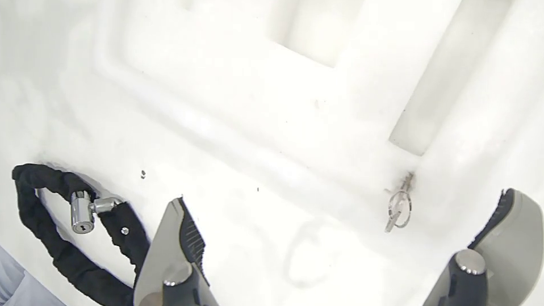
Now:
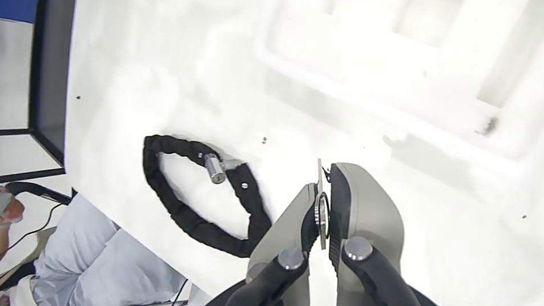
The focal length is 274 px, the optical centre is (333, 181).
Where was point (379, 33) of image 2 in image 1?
[253, 40]
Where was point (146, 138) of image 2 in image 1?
[16, 168]
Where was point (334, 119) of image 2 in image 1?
[223, 152]
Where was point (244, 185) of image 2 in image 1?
[124, 230]
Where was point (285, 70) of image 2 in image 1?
[137, 92]
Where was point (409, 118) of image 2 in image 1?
[299, 166]
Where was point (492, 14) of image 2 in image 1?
[407, 13]
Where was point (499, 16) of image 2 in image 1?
[418, 17]
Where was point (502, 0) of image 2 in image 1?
out of view
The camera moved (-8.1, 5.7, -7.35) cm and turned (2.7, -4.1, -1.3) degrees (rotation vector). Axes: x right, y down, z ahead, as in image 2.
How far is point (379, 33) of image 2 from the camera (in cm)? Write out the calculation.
Match in image 1: (253, 40)
Lens distortion: small
Without the rotation = (253, 40) rotated by (-2.7, 4.1, 1.3) degrees = (278, 57)
Shift in x = 278 − 379 = -101 px
Pixels from centre = 278 − 333 = -55 px
Depth = (focal length × move right − pixels from centre × move ahead) / shift = (274 × (-8.1) − (-55) × (-7.35)) / (-101) = (-2219.4 − 404.25) / (-101) = -2623.65 / (-101) = 26.0 cm
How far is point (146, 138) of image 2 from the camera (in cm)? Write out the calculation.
Match in image 1: (16, 168)
Lens distortion: too large to triangulate
Depth by eye ≈ 41.1 cm
